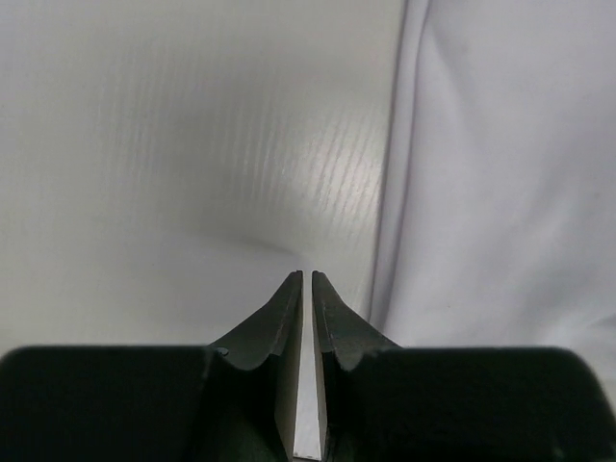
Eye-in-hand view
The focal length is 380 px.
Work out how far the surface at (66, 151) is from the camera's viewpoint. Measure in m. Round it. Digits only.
0.15
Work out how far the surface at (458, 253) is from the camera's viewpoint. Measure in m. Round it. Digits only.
0.17
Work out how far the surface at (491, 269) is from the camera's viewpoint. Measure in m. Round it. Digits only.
0.17
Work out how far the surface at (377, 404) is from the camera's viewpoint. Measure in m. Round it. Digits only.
0.03
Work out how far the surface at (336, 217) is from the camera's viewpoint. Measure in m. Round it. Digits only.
0.16
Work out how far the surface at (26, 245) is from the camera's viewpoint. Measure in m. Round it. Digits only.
0.16
